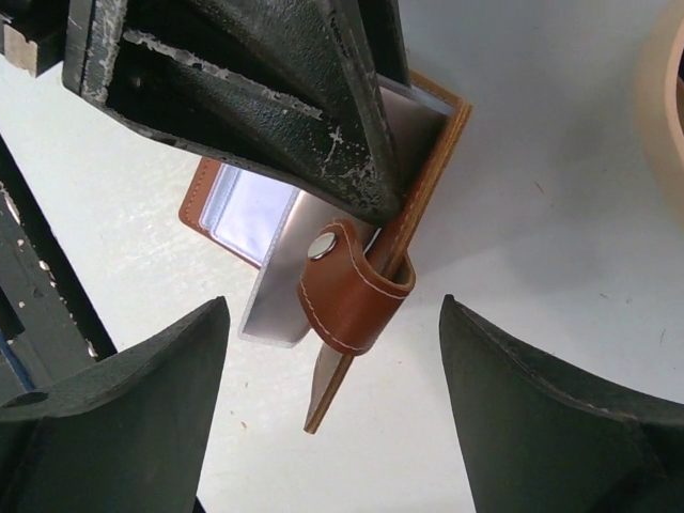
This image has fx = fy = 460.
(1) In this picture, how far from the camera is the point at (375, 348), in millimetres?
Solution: 209 millimetres
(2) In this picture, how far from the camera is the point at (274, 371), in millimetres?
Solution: 228 millimetres
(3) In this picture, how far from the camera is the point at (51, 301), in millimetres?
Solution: 254 millimetres
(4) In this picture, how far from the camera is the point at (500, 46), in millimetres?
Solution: 162 millimetres
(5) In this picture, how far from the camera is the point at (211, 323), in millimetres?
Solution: 127 millimetres
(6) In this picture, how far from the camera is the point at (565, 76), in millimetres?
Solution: 159 millimetres
